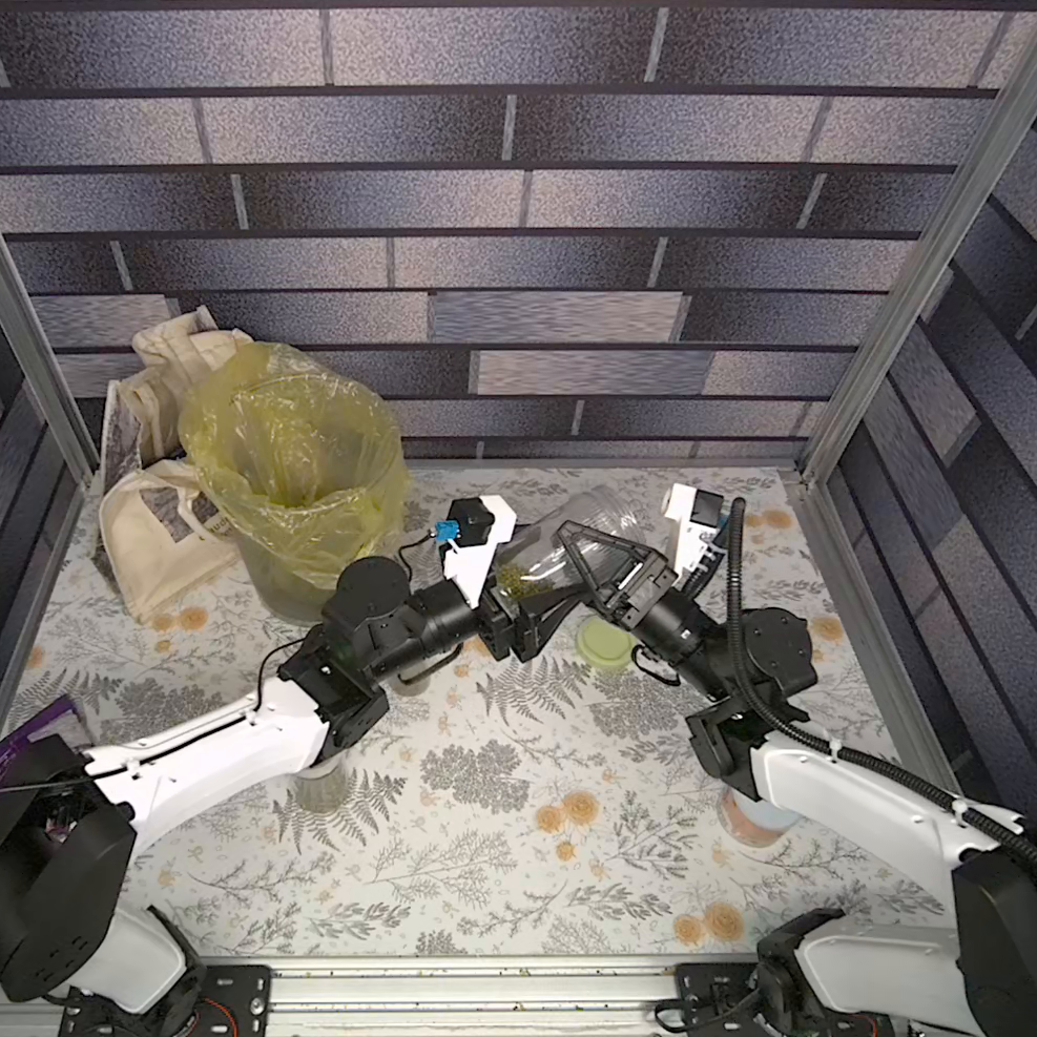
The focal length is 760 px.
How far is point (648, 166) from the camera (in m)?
0.924
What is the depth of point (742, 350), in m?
1.122
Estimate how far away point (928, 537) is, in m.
1.008
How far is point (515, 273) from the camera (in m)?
1.027
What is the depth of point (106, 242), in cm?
97.9
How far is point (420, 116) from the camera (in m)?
0.872
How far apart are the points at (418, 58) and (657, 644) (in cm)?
66.9
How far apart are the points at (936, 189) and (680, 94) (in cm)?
35.3
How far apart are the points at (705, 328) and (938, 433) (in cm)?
32.7
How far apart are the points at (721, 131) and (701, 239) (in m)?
0.132
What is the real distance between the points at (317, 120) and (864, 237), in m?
0.705
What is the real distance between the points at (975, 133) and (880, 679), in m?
0.666
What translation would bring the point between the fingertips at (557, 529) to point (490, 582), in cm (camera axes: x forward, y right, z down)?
-3.4, -6.5, 4.7
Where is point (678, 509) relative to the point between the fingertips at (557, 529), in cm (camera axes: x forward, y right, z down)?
-2.7, 10.1, -1.7
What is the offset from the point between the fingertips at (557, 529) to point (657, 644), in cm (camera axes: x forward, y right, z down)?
-2.6, 8.3, 10.2
